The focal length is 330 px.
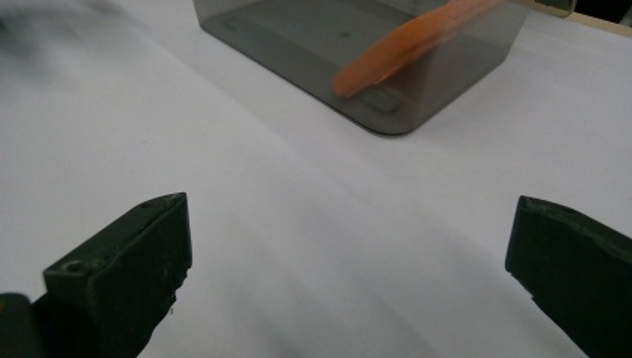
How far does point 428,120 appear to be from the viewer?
0.207 m

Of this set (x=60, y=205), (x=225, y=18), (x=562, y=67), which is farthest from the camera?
(x=225, y=18)

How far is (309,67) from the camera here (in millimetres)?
242

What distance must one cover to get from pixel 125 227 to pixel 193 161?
0.119 metres

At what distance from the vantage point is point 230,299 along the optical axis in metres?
0.130

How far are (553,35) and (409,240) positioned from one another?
273mm

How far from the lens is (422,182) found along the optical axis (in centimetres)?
17.2

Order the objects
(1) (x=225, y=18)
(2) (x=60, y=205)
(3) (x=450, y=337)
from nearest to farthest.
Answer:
(3) (x=450, y=337), (2) (x=60, y=205), (1) (x=225, y=18)

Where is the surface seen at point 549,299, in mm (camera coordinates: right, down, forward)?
(55, 28, 76)

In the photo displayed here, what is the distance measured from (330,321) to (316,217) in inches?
1.93

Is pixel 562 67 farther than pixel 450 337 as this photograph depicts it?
Yes

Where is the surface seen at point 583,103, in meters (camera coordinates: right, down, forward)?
(0.185, -0.052, 0.221)

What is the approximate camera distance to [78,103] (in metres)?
0.216

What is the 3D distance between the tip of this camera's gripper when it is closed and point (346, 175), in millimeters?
64

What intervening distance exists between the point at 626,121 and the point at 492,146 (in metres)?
0.099

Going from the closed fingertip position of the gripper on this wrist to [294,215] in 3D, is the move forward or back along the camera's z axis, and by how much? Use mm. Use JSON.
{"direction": "forward", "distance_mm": 45}

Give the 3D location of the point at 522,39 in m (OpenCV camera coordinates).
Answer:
(0.182, -0.123, 0.283)

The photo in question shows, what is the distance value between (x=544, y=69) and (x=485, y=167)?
5.35 inches

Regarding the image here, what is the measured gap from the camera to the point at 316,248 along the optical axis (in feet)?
0.478

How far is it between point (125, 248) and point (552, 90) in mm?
279

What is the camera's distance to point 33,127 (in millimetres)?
200

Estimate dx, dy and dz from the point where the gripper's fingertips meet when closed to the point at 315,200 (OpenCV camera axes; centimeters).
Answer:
(-0.9, 0.4, 5.1)

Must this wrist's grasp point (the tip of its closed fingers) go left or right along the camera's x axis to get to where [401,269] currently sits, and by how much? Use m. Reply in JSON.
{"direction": "right", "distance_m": 0.028}

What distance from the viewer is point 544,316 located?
126mm

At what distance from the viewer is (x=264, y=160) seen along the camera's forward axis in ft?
0.597

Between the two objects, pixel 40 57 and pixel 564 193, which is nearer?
pixel 564 193

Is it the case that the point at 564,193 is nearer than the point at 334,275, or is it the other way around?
the point at 334,275
